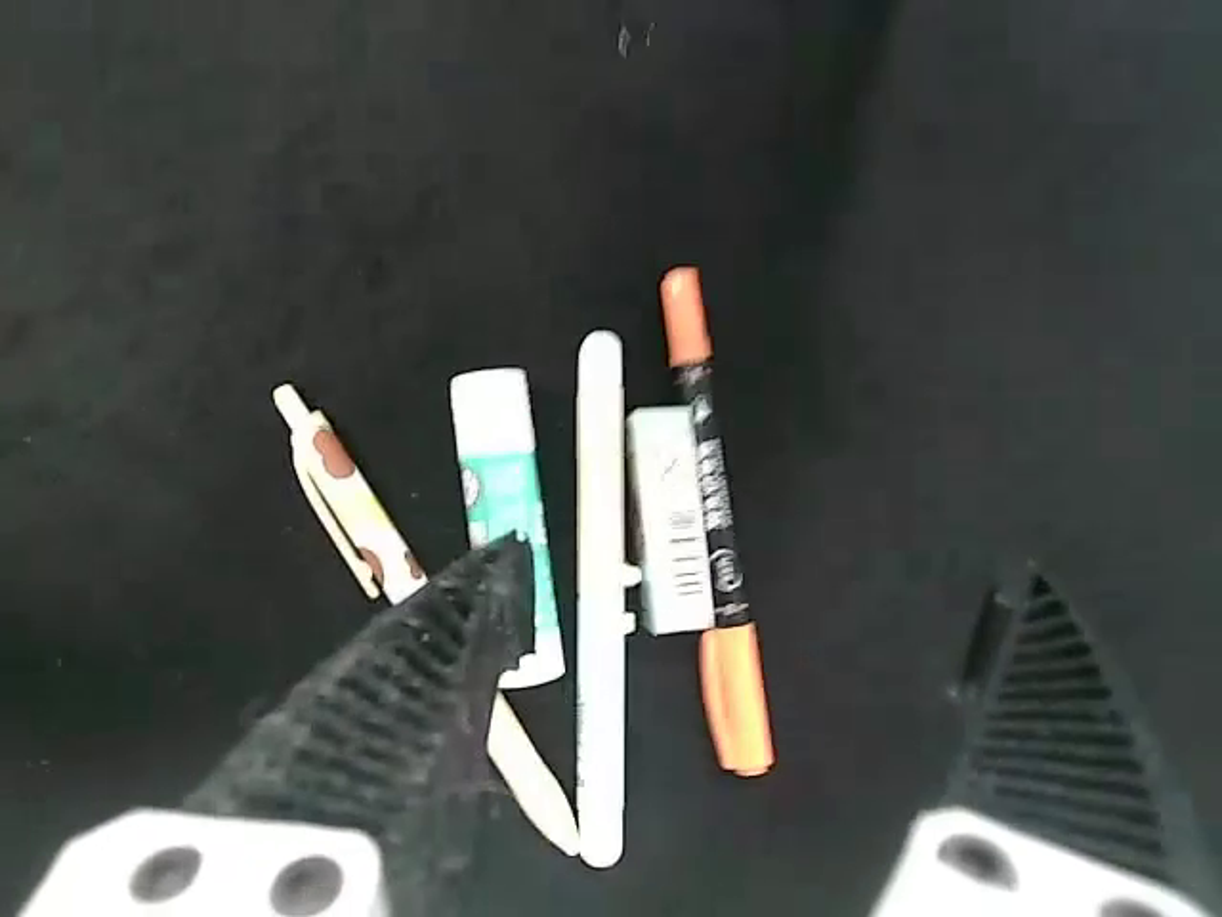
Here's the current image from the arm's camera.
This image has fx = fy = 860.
Give me the depth of the stationery. Measure in mm. Answer in a sentence.
=> In camera coordinates, the stationery has a depth of 235 mm.
Whats the length of the stationery
Measure in mm. Answer in a sentence.
=> Measured along its longest side, the stationery is about 61 mm.
Edge to edge, how wide is the stationery, in mm? Answer in a sentence.
=> A gripper closing on the stationery needs an opening of about 17 mm.
